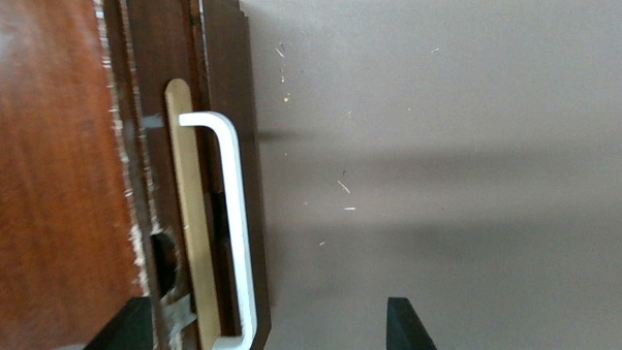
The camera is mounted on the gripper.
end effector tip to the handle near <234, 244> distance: 3.4 inches
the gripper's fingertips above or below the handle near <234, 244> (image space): below
